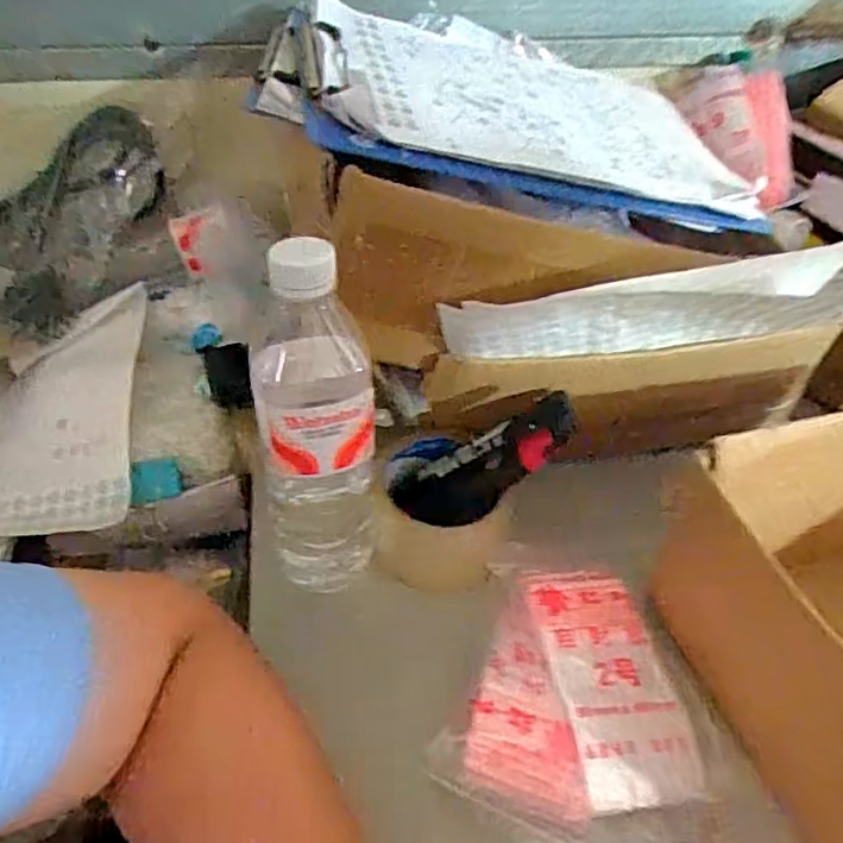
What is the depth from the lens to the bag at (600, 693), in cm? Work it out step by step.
Edge pixels: (574, 572), (655, 808)
Real size across the view ≈ 13.4 cm
Size in the image = √((655 − 574)² + (808 − 572)²) = 250 px
Focal length ≈ 690 px
Distance from the camera = focal length × real size ÷ size in the image = 690 × 13.4 ÷ 250 = 37.0 cm
